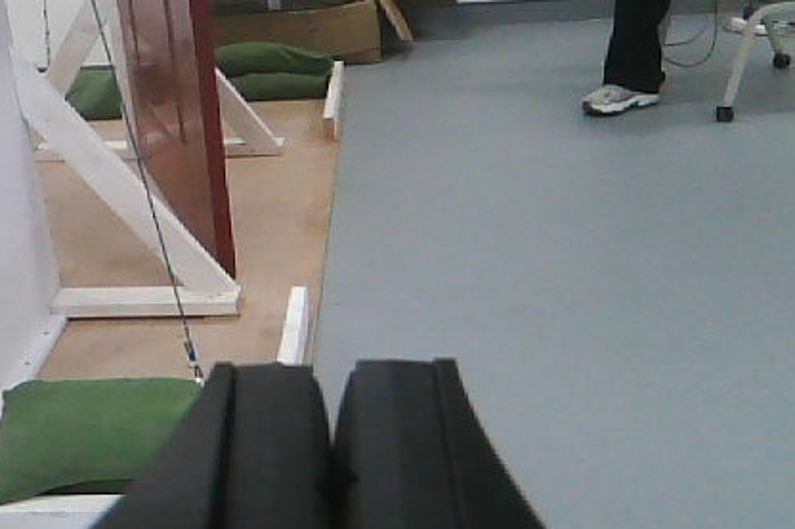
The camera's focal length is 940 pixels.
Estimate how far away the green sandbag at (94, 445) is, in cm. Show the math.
Real size ≈ 16.4 cm
Edges: (93, 381), (96, 491)
Apparent size = √((96 − 93)² + (491 − 381)²) = 110 px
Depth = focal length × real size / apparent size = 940 × 16.4 / 110 = 140.1 cm
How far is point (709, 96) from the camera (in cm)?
313.7
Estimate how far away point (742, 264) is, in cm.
206.0
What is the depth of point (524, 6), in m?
4.235
